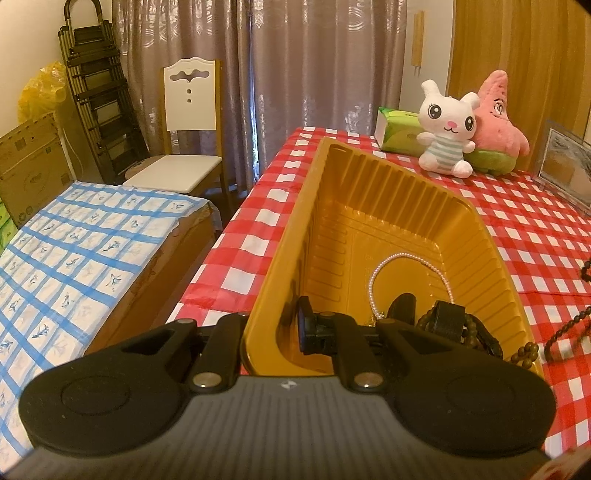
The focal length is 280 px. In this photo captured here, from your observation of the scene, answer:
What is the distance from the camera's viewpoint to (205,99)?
1.22 metres

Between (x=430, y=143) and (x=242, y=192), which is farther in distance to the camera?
(x=242, y=192)

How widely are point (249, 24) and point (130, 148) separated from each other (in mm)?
1268

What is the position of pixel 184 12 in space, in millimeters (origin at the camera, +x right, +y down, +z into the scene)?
(-627, -1335, 1158)

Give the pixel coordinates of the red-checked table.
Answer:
(536, 236)

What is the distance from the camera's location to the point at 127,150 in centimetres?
176.7

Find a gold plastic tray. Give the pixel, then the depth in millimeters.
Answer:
[373,192], 305 millimeters

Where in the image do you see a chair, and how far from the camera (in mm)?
[185, 166], 1282 mm

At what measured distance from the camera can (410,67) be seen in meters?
0.94

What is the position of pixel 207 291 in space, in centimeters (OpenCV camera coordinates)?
(-7.7, 5.4, 24.9)

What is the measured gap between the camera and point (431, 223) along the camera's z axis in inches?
12.06

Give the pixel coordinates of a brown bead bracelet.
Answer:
(471,331)

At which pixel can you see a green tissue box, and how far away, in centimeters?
[397,129], 50.7 centimeters

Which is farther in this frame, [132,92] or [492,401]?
[132,92]

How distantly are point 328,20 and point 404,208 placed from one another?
134.0cm

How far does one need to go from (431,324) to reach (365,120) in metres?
1.42

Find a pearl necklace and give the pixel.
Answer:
(373, 284)

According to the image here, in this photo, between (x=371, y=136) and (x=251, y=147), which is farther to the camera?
(x=251, y=147)

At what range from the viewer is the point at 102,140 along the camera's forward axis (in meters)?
1.48

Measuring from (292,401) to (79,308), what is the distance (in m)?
0.72

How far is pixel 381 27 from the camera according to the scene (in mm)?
1051

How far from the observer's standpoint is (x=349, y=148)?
28.6 cm

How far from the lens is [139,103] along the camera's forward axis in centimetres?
163.4
